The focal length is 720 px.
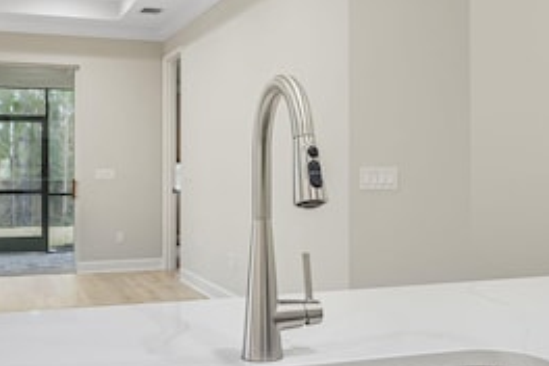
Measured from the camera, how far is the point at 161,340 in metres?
1.18

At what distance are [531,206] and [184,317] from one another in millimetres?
2817

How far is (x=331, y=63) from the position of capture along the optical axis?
407cm

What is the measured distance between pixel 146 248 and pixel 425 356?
23.3ft

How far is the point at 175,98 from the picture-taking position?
795cm

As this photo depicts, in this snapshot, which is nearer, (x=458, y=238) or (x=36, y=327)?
(x=36, y=327)

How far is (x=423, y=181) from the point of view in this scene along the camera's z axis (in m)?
3.74

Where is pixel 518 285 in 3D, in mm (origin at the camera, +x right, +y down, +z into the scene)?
(568, 238, 1658)

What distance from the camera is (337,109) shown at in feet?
13.1

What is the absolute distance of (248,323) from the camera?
105 cm

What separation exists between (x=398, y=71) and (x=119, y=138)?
15.4 feet

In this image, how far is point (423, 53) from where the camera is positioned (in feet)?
12.3

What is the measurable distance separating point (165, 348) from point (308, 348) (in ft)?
0.73

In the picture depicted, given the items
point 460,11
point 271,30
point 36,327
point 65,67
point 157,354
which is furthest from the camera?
point 65,67

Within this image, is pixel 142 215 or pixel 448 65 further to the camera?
pixel 142 215

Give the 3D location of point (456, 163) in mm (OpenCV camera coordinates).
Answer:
(931, -102, 3650)

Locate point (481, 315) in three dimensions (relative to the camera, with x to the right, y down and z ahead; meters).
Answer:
(0.39, 0.25, 1.34)

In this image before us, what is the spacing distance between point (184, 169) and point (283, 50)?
264 centimetres

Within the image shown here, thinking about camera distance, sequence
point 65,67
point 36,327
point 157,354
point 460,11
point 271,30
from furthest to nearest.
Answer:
point 65,67 → point 271,30 → point 460,11 → point 36,327 → point 157,354

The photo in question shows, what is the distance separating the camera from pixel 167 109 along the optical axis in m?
7.93

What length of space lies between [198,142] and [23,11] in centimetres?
227

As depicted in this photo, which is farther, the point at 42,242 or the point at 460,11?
the point at 42,242

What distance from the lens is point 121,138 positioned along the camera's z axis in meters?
7.88
